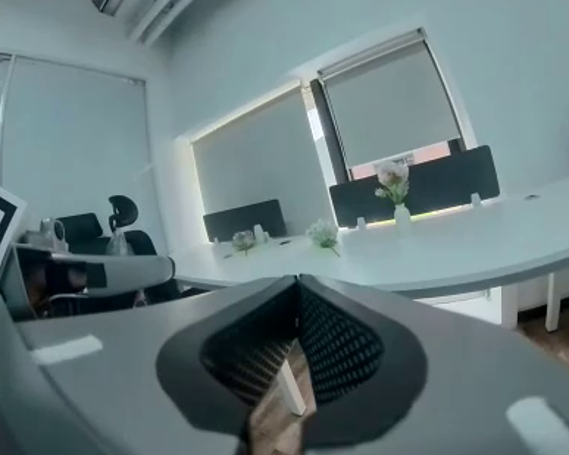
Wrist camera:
Prompt: How far is the point at (171, 56) from me, looking through this camera (mm)? A rough figure will do. Don't use digits.
Response: One thousand seven hundred thirteen millimetres

Prompt: How far does the point at (474, 188) lie from the point of view of this shot (mm)? A rough figure will do. Don't use digits.
Response: Seven hundred fifty-six millimetres

Prompt: From this vantage point, how far off is the point at (280, 12) (mm)? A rough figure will do. Don't use digits.
Response: One thousand nineteen millimetres

Prompt: Camera distance of the point at (200, 195) (mm)? A rough figure will do. Don't use digits.
Response: Two thousand fifty-five millimetres

Prompt: Distance of the point at (346, 209) from the lens (mm)? A rough figure will do. Don't use digits.
Response: One thousand one hundred fifteen millimetres

